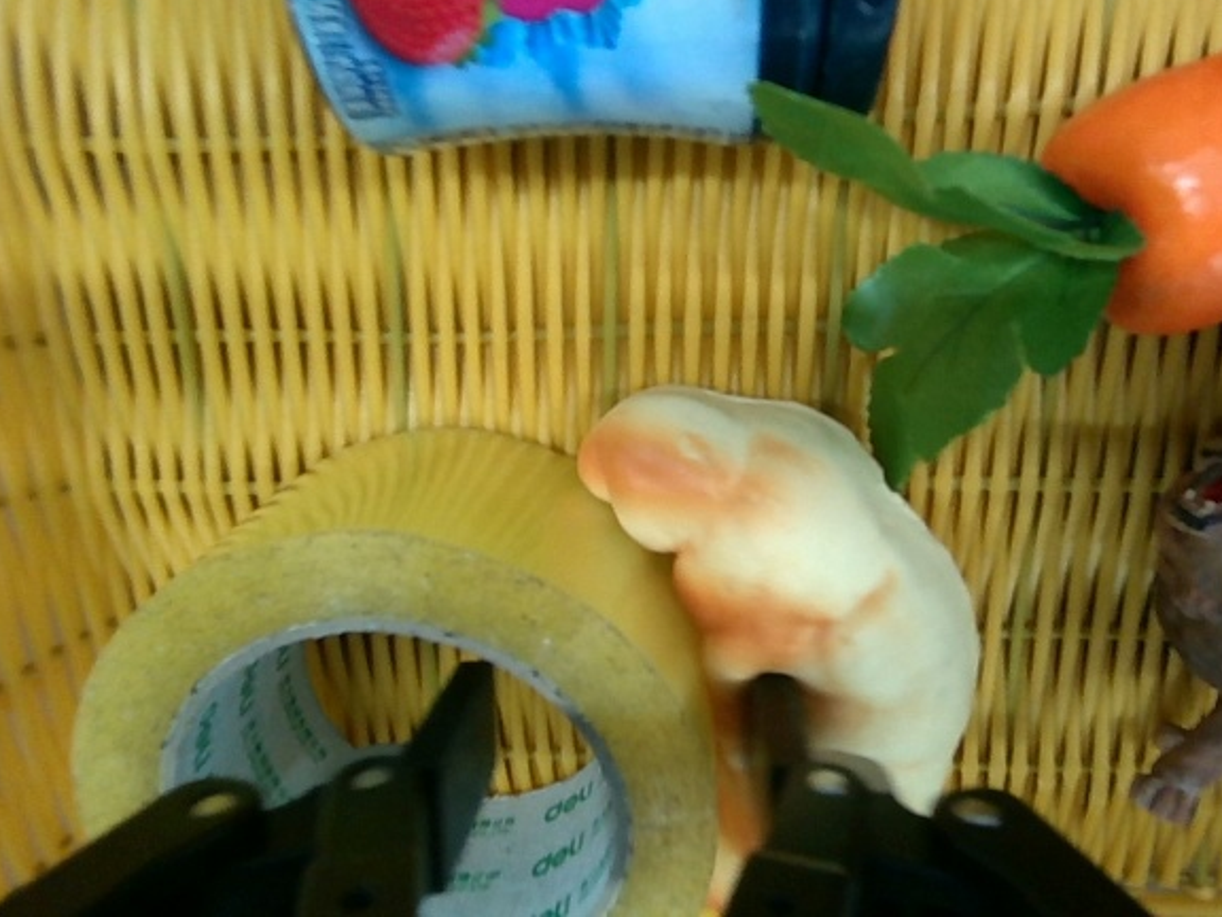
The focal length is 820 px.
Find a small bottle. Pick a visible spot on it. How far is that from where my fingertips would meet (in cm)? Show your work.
Where the fingertips would meet: at (623, 710), depth ≈ 16.4 cm
Small bottle: at (463, 20), depth ≈ 10.5 cm
Forward = object depth - fingertip depth = 10.5 - 16.4 = -5.9 cm
Right of the fingertips ≈ -1.7 cm
Down from the fingertips ≈ -11.0 cm
Straight-line distance = √(forward² + right² + down²) = √((-5.9)² + (-1.7)² + (-11.0)²) = 12.6 cm
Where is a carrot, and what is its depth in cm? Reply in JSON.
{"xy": [1220, 151], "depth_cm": 11.8}
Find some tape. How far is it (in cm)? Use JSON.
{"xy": [463, 540], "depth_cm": 12.8}
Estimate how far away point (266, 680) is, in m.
0.161
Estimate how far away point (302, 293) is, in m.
0.166
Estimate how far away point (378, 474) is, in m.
0.148
